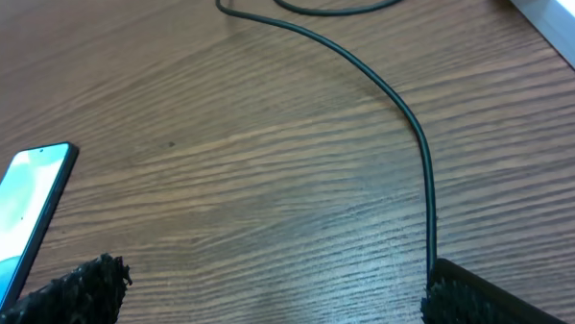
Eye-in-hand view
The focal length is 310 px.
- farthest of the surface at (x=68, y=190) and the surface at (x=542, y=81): surface at (x=68, y=190)
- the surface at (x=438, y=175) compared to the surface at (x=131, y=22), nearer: surface at (x=438, y=175)
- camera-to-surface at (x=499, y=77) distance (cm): 19
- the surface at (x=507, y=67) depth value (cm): 19
